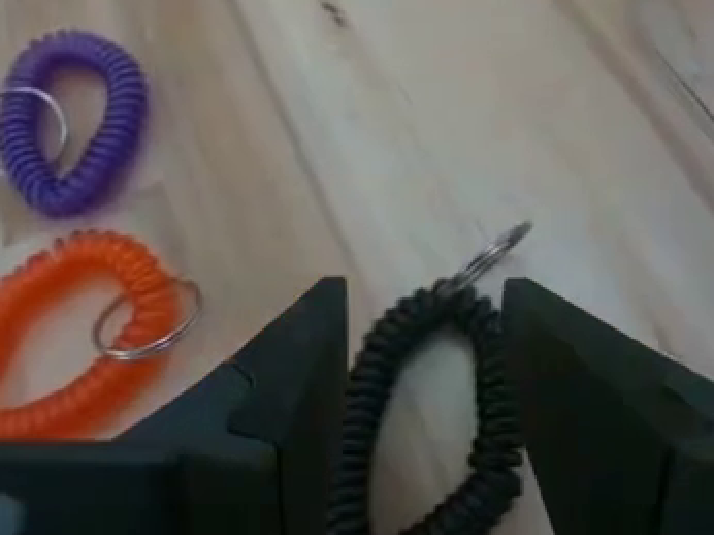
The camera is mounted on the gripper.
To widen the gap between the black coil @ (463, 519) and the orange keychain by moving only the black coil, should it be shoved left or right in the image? right
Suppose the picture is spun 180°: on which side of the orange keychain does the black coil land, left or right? left
